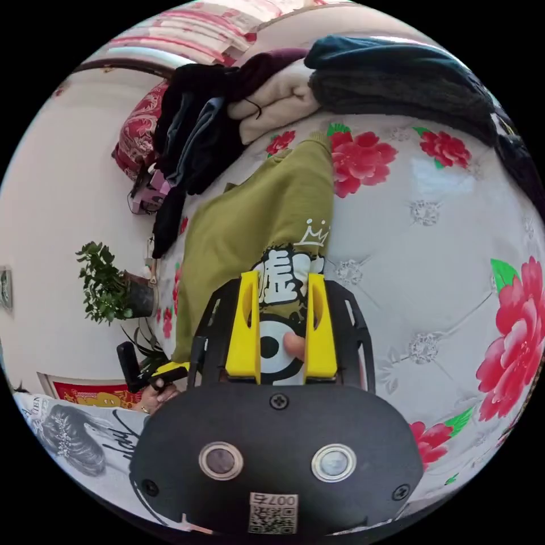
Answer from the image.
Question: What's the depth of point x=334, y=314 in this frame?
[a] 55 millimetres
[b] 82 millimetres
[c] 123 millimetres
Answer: [b] 82 millimetres

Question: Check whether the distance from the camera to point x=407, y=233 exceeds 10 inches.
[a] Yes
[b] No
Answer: [b] No

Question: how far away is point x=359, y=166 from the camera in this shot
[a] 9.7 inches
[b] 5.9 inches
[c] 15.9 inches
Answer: [b] 5.9 inches

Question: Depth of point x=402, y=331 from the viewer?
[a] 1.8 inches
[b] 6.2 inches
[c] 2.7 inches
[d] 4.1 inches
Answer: [d] 4.1 inches

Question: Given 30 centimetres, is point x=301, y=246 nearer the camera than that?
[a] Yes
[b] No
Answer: [a] Yes

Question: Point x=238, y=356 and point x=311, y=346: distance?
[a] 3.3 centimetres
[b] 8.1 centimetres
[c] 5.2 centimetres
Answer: [a] 3.3 centimetres

